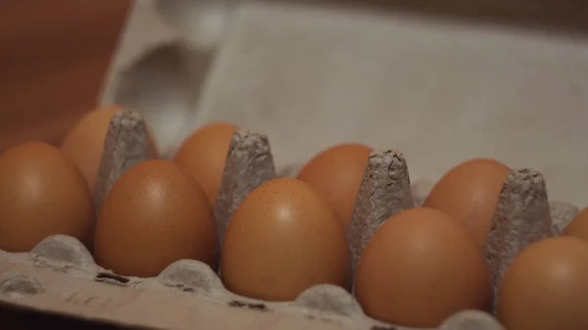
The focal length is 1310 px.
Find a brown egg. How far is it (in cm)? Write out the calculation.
Position in the image: (421, 270)
Endpoints: (357, 276), (485, 264)
Span in pixels = √((485 − 357)² + (276 − 264)²) = 129 px
Real span ≈ 4.3 cm
Depth = focal length × real span / span in pixels = 1310 × 4.3 / 129 = 43.7 cm
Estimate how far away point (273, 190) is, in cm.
46.9
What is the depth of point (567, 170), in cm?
56.9
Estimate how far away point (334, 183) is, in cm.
51.2
